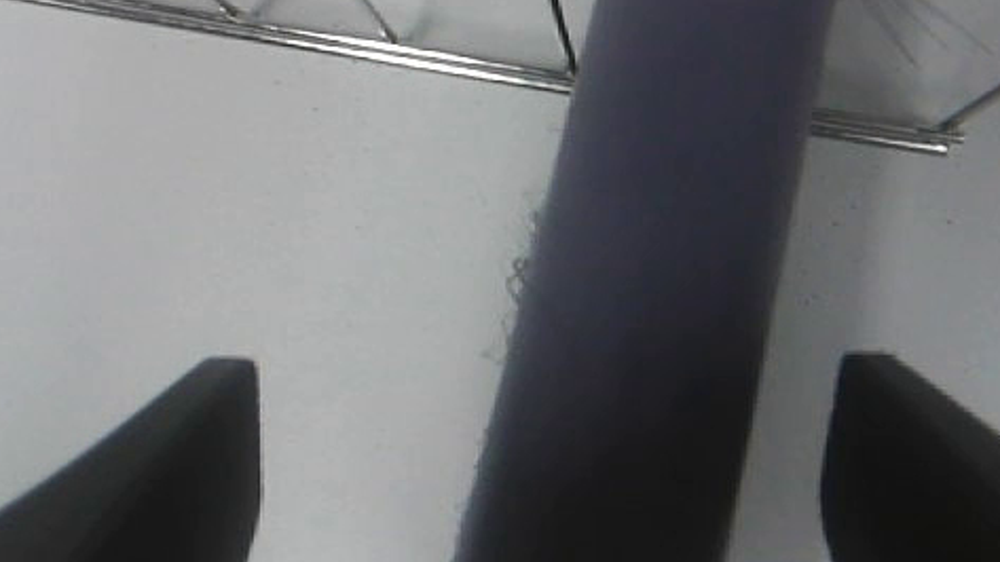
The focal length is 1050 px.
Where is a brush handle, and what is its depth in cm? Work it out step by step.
Pixel: (690, 216)
Edges: (554, 171), (788, 218)
Size in the image = √((788 - 554)² + (218 - 171)²) = 239 px
Real size ≈ 2.9 cm
Distance from the camera = focal length × real size / size in the image = 1050 × 2.9 / 239 = 12.7 cm
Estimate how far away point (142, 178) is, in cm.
23.4
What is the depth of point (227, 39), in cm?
23.6
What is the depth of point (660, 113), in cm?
12.3
